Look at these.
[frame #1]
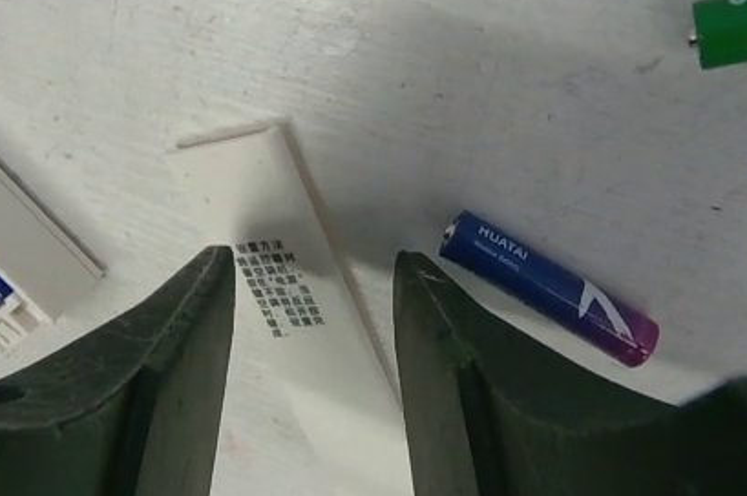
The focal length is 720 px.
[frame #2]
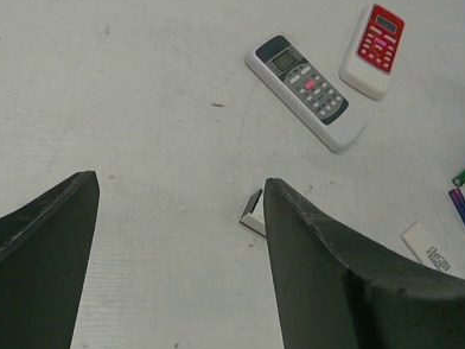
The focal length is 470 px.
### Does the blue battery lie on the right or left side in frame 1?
Right

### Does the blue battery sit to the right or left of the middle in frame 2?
Right

